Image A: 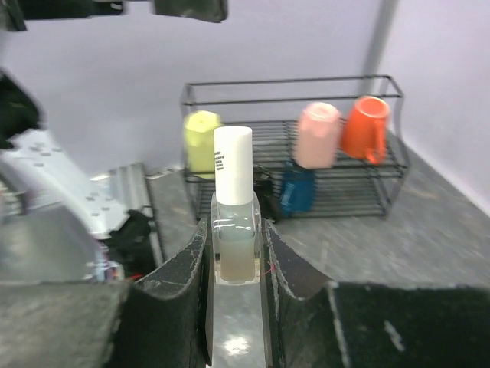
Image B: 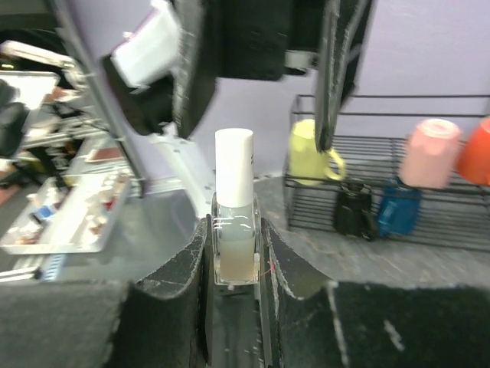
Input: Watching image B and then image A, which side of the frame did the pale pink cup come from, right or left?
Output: right
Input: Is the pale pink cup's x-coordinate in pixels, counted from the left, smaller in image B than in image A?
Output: no
